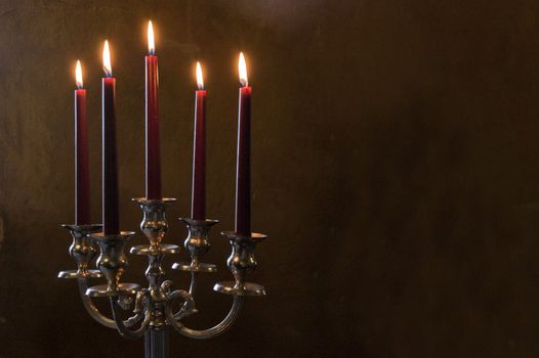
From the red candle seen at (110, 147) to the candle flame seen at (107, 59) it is 0.14 m.
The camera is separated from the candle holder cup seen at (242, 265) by 1.41 m.
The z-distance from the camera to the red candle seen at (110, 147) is 1.35 m.
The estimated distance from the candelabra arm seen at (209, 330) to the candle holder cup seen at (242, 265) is 0.11 m.
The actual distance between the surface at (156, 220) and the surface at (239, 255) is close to 0.13 m.
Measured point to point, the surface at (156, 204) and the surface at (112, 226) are 0.10 m apart.
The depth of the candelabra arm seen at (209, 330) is 1.45 m.
